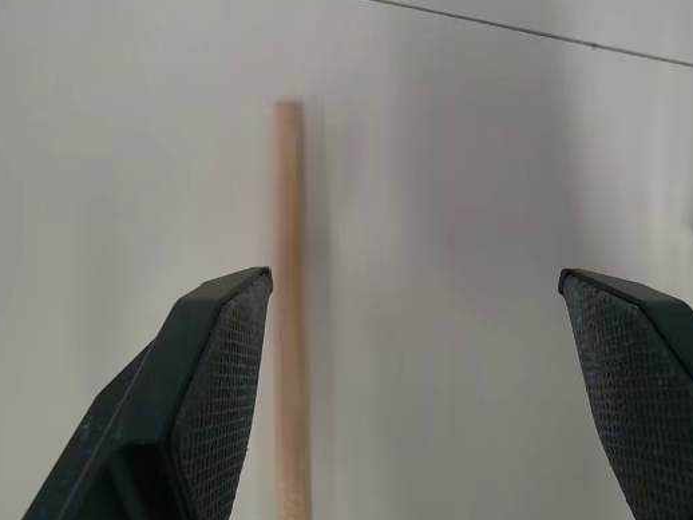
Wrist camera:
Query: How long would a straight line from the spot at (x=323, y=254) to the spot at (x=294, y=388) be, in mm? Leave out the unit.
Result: 36
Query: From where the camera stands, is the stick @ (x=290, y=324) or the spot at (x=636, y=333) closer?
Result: spot at (x=636, y=333)
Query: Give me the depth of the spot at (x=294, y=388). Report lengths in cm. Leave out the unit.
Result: 13.7
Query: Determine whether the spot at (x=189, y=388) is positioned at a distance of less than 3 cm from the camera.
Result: no
